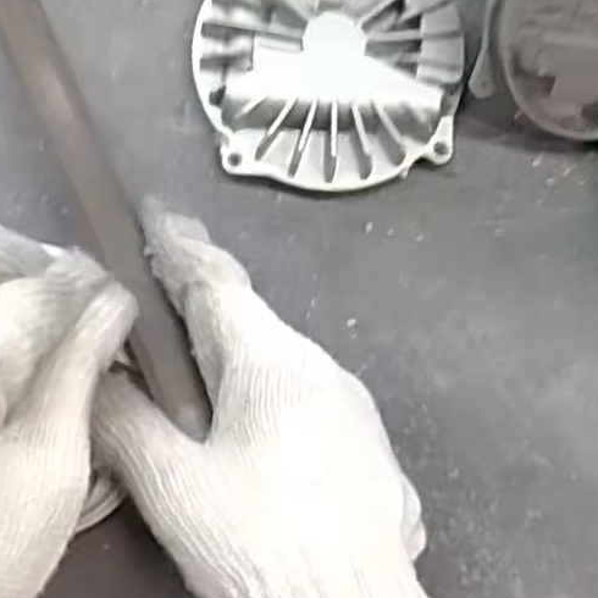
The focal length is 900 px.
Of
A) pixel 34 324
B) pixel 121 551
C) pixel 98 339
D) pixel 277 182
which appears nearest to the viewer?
pixel 34 324

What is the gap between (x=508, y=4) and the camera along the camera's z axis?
34.8cm

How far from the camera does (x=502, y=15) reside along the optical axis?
350mm

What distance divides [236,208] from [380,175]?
2.35 inches

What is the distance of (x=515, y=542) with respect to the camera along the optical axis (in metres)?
0.362

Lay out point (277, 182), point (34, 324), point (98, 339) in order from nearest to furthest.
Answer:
1. point (34, 324)
2. point (98, 339)
3. point (277, 182)

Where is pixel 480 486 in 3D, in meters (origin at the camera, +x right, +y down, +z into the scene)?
(0.072, 0.075, 0.364)

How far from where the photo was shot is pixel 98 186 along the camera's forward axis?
334 mm

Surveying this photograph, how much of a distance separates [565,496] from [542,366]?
53 mm

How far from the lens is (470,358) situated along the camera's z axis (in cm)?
37.8

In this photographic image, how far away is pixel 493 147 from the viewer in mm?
397

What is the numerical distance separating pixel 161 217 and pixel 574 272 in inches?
6.93

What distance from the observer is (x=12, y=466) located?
0.243 metres

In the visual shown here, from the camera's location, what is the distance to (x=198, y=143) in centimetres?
37.7

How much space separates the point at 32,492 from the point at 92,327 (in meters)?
0.058

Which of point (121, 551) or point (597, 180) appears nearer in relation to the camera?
point (121, 551)

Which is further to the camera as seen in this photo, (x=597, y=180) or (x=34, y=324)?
(x=597, y=180)

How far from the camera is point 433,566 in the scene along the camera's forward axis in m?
0.356

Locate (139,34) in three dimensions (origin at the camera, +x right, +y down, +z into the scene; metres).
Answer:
(-0.068, -0.110, 0.384)

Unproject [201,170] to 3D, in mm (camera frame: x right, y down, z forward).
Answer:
(-41, -52, 374)

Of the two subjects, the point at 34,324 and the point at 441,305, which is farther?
the point at 441,305

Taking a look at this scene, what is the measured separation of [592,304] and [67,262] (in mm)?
220

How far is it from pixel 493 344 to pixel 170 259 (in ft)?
0.469
